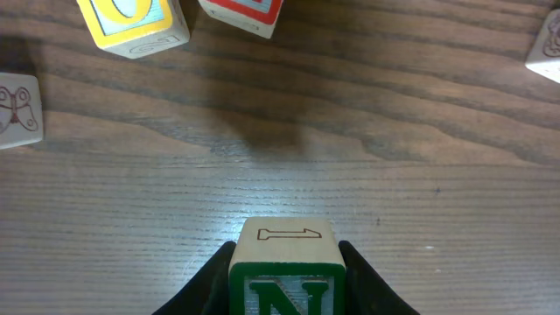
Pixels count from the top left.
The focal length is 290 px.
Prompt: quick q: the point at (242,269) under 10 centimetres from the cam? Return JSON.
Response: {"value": true}

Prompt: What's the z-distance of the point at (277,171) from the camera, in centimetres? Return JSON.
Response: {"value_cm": 15.0}

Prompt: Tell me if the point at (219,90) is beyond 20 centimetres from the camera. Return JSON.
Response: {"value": false}

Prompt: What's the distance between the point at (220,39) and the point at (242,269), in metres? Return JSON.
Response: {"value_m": 0.106}

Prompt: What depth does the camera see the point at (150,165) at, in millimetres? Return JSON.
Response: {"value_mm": 142}

